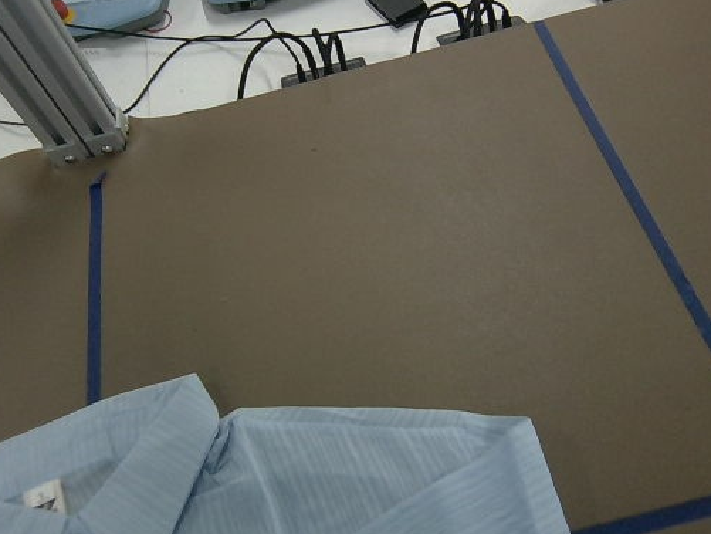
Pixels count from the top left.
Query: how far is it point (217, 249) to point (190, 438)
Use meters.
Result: 0.144
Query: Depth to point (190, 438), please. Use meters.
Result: 0.421
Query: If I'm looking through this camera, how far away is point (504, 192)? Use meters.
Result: 0.487
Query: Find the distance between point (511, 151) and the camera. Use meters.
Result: 0.505
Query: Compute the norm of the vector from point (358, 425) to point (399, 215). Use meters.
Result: 0.161
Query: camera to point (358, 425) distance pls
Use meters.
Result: 0.411
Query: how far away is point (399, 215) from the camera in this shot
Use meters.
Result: 0.490
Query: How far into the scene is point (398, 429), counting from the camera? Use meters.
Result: 0.406
